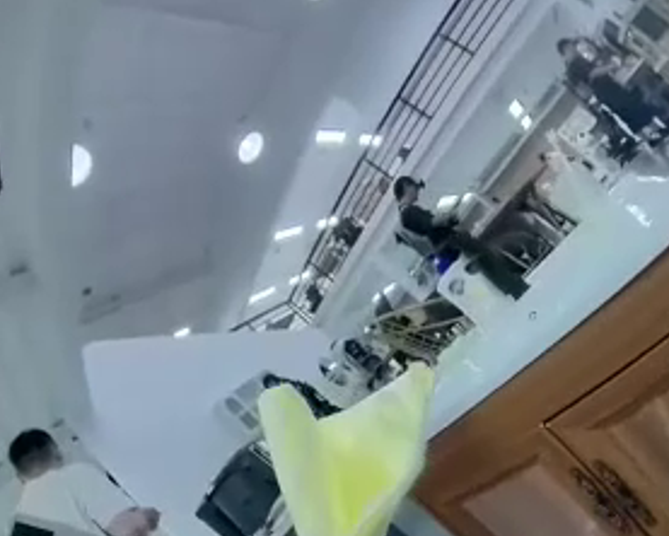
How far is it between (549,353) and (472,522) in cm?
34.2

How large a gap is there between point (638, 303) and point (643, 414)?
0.451 ft

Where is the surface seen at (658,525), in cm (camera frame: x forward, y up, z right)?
(29.7, -30.4, 44.2)

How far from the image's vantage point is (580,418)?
0.35 m

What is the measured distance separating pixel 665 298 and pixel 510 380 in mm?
196

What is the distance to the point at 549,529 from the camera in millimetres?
400

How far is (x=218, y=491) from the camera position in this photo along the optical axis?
101.07 inches

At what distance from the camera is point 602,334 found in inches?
12.98

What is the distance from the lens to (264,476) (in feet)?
8.19

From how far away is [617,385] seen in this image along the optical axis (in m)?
0.33

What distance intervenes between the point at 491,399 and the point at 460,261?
1.144 feet

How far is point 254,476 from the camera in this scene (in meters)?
2.52

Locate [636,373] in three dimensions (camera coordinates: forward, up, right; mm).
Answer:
(312, -90, 326)

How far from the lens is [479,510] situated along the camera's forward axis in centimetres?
46.6

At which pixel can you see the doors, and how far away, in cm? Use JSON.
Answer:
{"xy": [648, 438], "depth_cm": 31.2}
